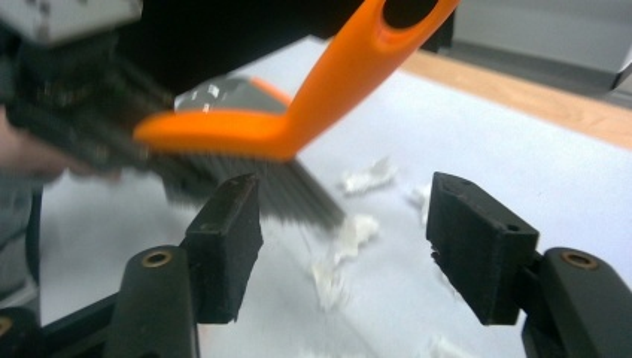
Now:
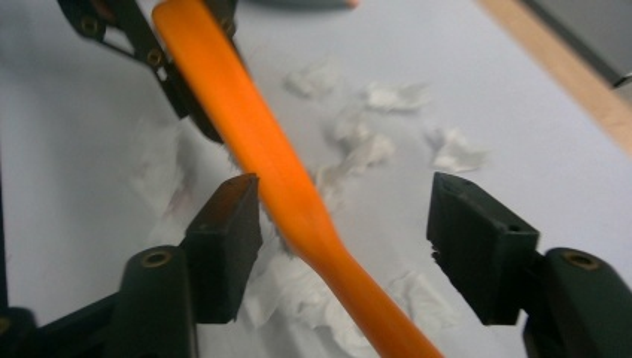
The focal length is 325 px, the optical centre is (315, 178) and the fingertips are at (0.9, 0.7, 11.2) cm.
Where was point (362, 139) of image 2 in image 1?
[343, 224]
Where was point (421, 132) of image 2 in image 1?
[402, 198]
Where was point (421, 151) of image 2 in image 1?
[407, 215]
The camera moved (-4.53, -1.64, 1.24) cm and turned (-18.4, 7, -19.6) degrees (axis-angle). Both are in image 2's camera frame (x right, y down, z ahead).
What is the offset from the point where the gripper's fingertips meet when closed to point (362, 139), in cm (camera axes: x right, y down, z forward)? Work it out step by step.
In image 1: (343, 224)
Lens distortion: small
With the camera's turn undone = (343, 224) rotated by (18.4, -7, 19.6) degrees = (304, 121)
Parallax in x = 304 - 362 = -58 px
Pixels from centre = 304 - 315 = -11 px
Depth = (focal length * move right - pixels from centre * move ahead) / parallax = (325 * (-4.53) - (-11) * 1.24) / (-58) = (-1472.25 - (-13.64)) / (-58) = -1458.61 / (-58) = 25.1 cm
Right of the camera = (x - centre x) * depth / focal length = (362 - 315) * 25.1 / 325 = 3.6 cm
Down from the camera = (y - centre y) * depth / focal length = (139 - 178) * 25.1 / 325 = -3.0 cm
From the fingertips = (right, down, depth) - fingertips = (3.6, -3.0, 25.1) - (0.9, 0.7, 11.2) = (2.7, -3.7, 13.9) cm
Between the fingers? no
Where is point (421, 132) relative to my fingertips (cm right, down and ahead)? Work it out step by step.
In image 1: (402, 198)
Lens distortion: small
With the camera's turn undone = (402, 198) rotated by (18.4, -7, 19.6) degrees = (368, 116)
Parallax in x = 368 - 421 = -53 px
Pixels from centre = 368 - 315 = 53 px
Depth = (focal length * move right - pixels from centre * move ahead) / parallax = (325 * (-4.53) - 53 * 1.24) / (-53) = (-1472.25 - 65.72) / (-53) = -1537.97 / (-53) = 29.0 cm
Right of the camera = (x - centre x) * depth / focal length = (421 - 315) * 29.0 / 325 = 9.5 cm
Down from the camera = (y - centre y) * depth / focal length = (132 - 178) * 29.0 / 325 = -4.1 cm
From the fingertips = (right, down, depth) - fingertips = (9.5, -4.1, 29.0) - (0.9, 0.7, 11.2) = (8.6, -4.8, 17.8) cm
Between the fingers? no
